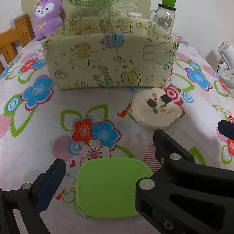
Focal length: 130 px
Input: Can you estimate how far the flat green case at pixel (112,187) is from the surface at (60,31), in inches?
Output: About 10.3 in, straight-line.
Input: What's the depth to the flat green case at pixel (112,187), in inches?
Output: I'd estimate 4.9 in.
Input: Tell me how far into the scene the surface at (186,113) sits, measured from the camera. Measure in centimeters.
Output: 19.7 cm from the camera.
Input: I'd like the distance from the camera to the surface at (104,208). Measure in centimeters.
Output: Approximately 11.1 cm.
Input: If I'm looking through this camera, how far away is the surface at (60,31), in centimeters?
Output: Close to 17.5 cm.
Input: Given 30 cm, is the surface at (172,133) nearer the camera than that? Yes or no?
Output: yes
